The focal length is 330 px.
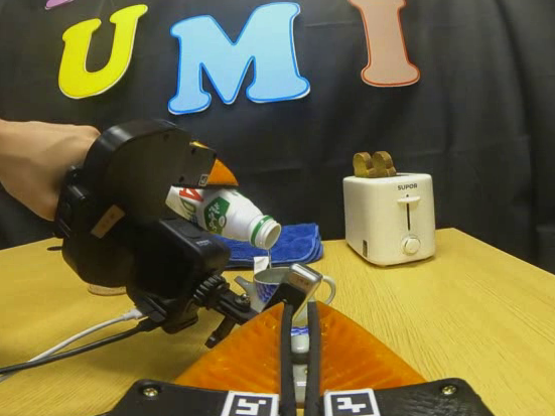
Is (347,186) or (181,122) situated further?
(181,122)

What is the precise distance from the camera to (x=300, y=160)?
719mm

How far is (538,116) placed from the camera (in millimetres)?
481

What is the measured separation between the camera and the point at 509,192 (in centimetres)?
57.5

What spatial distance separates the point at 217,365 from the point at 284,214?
64.9 cm

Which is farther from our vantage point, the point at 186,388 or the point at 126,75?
the point at 126,75

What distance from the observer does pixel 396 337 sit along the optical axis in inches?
10.62

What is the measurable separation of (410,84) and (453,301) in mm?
593

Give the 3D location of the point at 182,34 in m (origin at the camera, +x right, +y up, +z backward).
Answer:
(-0.263, 0.516, -0.713)

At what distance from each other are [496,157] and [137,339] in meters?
0.762

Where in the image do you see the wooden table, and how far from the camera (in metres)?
(531, 339), 0.189 metres

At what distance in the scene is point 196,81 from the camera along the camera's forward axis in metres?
0.718

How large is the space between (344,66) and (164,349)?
722 millimetres

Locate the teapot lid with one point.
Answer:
(300, 342)

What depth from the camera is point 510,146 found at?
0.561m

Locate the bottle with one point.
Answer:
[227, 214]

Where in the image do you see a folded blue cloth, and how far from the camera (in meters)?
(289, 241), 0.614 meters

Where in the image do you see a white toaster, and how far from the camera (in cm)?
[391, 219], 47.8 cm

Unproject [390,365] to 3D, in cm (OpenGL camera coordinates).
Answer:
(3.6, -6.0, -8.9)

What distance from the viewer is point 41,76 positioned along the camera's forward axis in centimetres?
72.1

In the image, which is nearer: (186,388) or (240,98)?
(186,388)

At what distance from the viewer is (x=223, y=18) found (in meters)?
0.699
